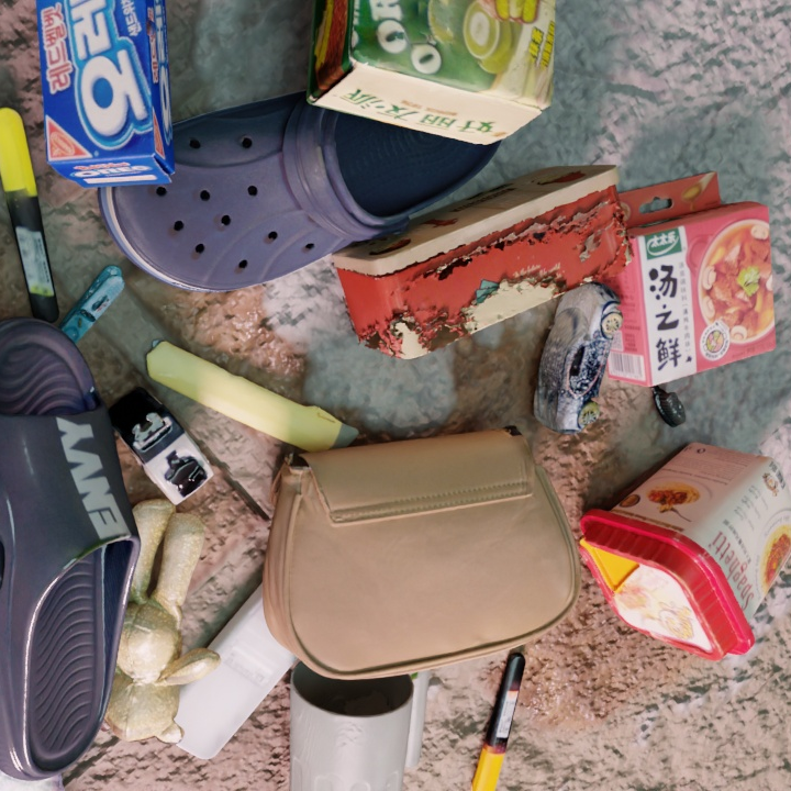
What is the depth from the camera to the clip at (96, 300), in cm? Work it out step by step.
Edge pixels: (121, 269), (67, 336)
Physical span parallel to the image plane ~ 5.0 cm
Span in pixels = sqrt((121 - 67)**2 + (336 - 269)**2) = 86 px
Focal length ~ 1010 px
Distance from the camera = focal length * physical span / span in pixels = 1010 * 5.0 / 86 = 58.7 cm
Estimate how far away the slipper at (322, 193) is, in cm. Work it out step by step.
Edge pixels: (136, 264), (498, 145)
Physical span parallel to the image plane ~ 21.8 cm
Span in pixels = sqrt((498 - 136)**2 + (264 - 145)**2) = 381 px
Distance from the camera = focal length * physical span / span in pixels = 1010 * 21.8 / 381 = 57.8 cm
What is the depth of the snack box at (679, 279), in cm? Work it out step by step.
Edge pixels: (689, 176), (689, 375)
Physical span parallel to the image plane ~ 13.6 cm
Span in pixels = 375 - 176 = 199 px
Distance from the camera = focal length * physical span / span in pixels = 1010 * 13.6 / 199 = 69.0 cm
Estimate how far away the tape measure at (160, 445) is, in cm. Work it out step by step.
Edge pixels: (121, 396), (196, 491)
Physical span parallel to the image plane ~ 7.2 cm
Span in pixels = sqrt((196 - 121)**2 + (491 - 396)**2) = 121 px
Distance from the camera = focal length * physical span / span in pixels = 1010 * 7.2 / 121 = 60.1 cm
